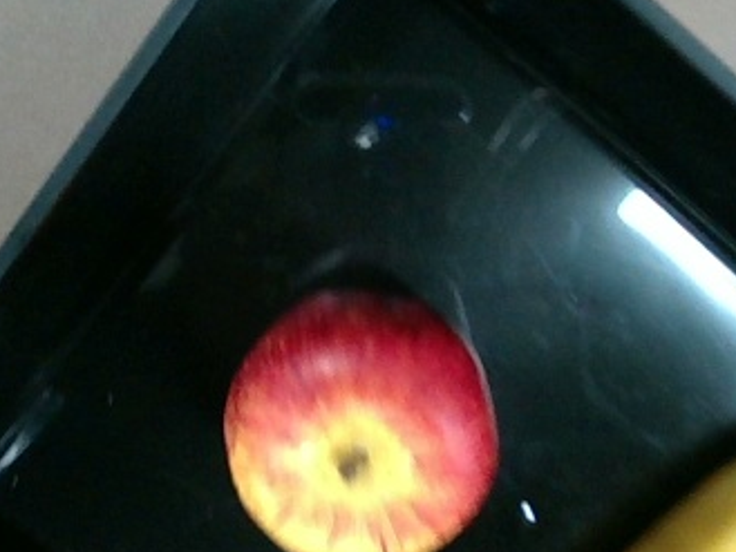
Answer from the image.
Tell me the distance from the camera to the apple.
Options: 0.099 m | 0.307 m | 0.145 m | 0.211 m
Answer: 0.211 m
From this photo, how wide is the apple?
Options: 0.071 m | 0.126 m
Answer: 0.071 m
